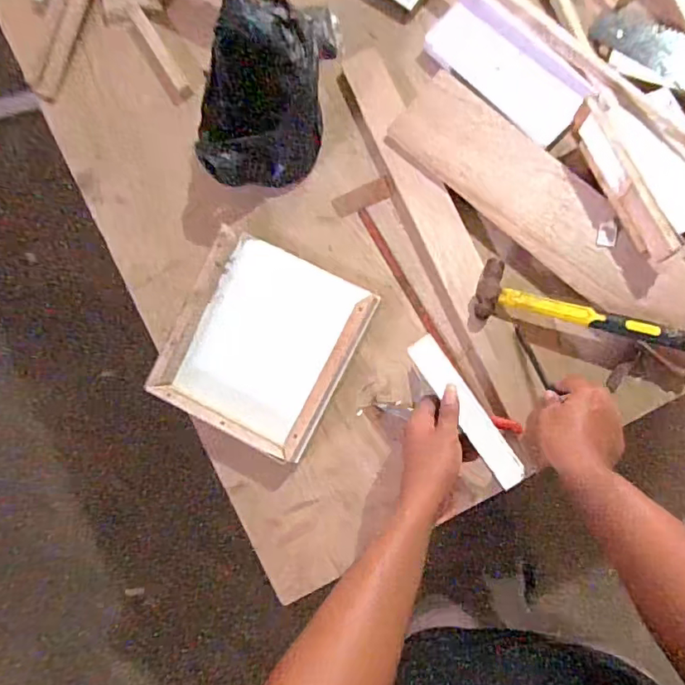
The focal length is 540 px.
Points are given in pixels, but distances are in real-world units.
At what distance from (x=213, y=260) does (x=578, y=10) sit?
0.569 meters

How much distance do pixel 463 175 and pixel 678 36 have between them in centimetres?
31.8

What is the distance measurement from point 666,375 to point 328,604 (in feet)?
1.542

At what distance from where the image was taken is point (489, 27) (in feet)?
2.279

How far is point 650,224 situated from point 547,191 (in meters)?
0.133

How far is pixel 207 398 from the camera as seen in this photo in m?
0.682

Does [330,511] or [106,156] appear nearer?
[330,511]

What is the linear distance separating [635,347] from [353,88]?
19.52 inches

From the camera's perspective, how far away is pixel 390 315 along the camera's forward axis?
0.703m

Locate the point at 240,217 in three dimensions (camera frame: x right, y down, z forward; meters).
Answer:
(-0.126, -0.158, 0.728)

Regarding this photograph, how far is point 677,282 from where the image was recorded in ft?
1.995

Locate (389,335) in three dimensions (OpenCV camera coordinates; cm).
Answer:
(6.4, -0.8, 69.5)

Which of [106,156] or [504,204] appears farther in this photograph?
[106,156]

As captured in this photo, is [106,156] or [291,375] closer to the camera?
[291,375]

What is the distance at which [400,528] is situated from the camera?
0.492m

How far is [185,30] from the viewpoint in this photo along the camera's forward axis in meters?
0.792

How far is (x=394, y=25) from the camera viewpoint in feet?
2.431

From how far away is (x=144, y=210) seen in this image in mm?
774

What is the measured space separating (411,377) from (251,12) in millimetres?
441

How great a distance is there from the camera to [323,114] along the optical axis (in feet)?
2.459

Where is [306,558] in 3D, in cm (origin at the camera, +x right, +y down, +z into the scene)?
(-4.5, 27.8, 67.6)
